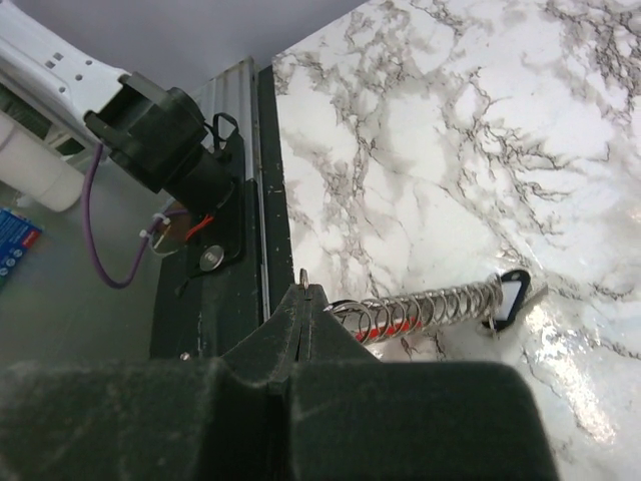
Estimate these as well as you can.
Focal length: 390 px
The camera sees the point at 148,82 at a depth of 346 mm.
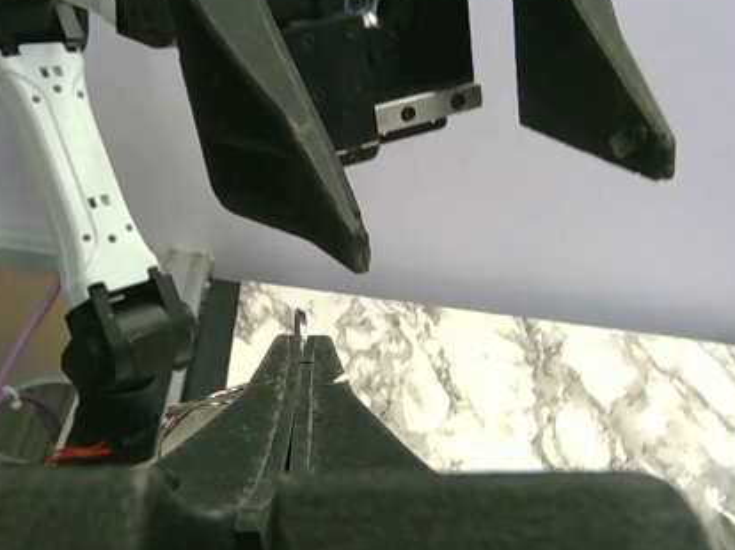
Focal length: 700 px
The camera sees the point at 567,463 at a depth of 667 mm.
